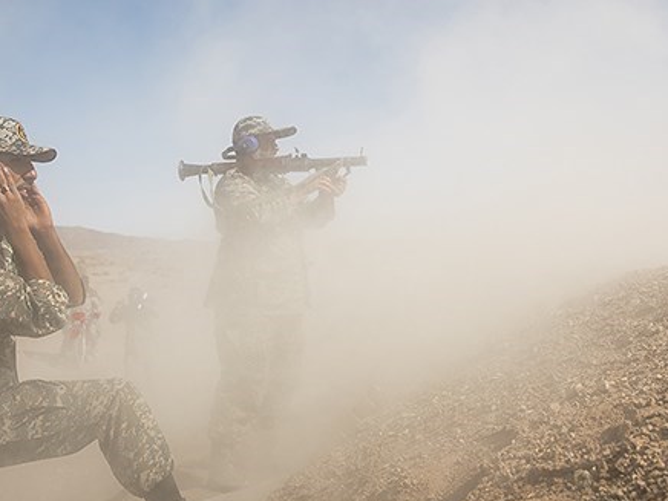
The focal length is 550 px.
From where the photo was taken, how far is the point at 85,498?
665cm

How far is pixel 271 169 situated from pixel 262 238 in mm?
947

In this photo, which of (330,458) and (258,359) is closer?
(330,458)

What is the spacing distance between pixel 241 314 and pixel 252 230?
0.97m

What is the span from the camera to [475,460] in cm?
390

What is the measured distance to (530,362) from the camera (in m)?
5.54

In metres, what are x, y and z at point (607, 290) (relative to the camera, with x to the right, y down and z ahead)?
(3.66, 0.54, 7.21)

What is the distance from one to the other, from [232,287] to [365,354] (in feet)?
18.6

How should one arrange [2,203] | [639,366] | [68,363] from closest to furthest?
[2,203] → [639,366] → [68,363]

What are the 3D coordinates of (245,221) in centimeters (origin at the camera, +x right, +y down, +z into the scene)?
(-99, -33, 628)

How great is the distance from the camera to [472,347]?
28.6 ft

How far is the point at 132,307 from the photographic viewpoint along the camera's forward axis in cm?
1259

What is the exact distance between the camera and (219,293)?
648 cm

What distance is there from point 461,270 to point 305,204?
50.9ft

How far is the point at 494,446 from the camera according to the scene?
402 centimetres

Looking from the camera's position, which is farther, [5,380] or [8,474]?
[8,474]

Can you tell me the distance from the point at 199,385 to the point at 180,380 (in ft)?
2.80

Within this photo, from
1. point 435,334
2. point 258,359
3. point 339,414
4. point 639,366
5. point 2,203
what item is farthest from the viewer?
point 435,334

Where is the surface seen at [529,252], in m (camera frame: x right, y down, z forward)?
(8.47, 0.08, 23.40)

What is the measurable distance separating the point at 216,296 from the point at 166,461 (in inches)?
115

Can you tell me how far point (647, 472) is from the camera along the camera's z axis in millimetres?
2470

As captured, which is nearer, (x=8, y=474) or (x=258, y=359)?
(x=258, y=359)

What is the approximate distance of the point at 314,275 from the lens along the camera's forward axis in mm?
28486
